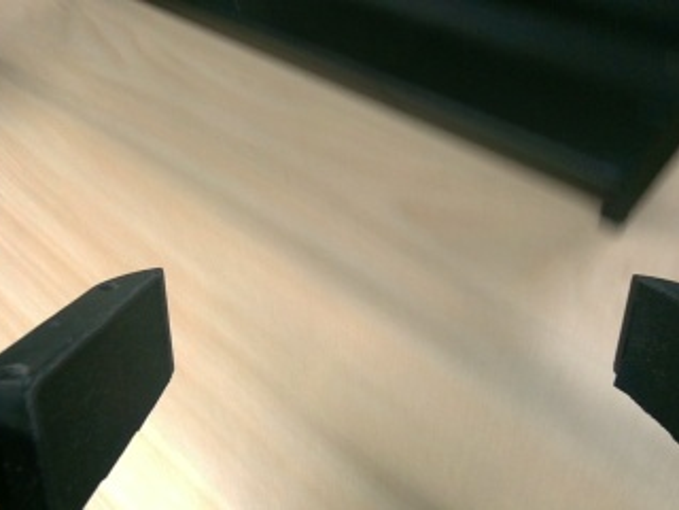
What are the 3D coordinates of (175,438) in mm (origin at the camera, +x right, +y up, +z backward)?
(-92, -103, -259)

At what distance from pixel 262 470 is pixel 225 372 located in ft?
0.20

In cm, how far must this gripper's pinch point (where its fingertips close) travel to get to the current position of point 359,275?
19.6

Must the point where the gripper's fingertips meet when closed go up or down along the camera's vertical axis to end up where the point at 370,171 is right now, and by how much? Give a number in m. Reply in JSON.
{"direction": "up", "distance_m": 0.071}

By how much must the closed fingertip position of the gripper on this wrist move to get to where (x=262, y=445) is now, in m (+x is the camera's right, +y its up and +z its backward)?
(-0.054, -0.098, -0.142)

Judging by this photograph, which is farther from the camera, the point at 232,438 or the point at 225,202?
the point at 225,202

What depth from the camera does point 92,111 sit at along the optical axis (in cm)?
39.4

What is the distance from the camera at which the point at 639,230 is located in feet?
1.02

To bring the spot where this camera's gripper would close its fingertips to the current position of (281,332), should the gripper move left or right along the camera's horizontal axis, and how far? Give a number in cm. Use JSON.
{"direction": "left", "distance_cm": 4.8}

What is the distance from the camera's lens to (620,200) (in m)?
0.31

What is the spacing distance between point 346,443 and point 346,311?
8.0 centimetres

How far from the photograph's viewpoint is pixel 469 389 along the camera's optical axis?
0.27 meters

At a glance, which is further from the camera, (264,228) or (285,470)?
(264,228)

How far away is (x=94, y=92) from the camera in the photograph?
16.09 inches

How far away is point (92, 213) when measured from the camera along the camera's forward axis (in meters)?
0.34

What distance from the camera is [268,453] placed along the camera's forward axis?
0.25 meters

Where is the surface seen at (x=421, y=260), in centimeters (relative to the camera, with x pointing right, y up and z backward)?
(5.6, -0.4, -31.4)

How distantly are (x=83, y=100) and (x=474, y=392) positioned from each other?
1.284ft

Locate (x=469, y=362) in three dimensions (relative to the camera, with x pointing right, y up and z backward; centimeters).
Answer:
(7.9, -6.5, -27.7)

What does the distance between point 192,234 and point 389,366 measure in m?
0.17

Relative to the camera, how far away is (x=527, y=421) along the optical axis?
0.26 meters

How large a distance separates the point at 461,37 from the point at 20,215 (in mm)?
383

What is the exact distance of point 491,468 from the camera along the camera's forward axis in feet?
0.80

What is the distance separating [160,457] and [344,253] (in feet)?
0.54
